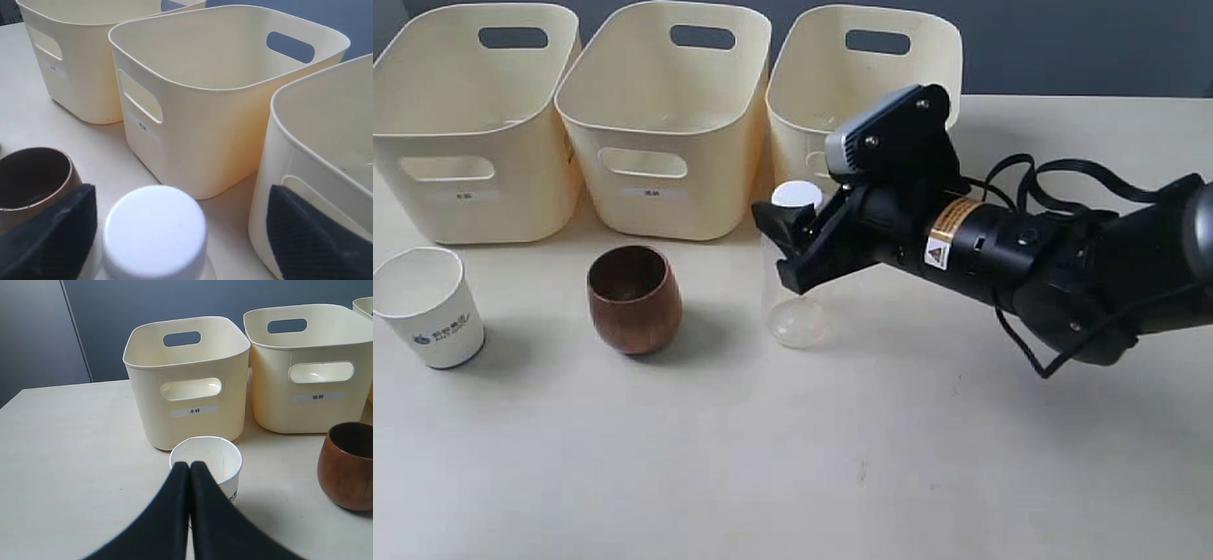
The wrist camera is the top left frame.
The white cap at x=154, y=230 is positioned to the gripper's left.
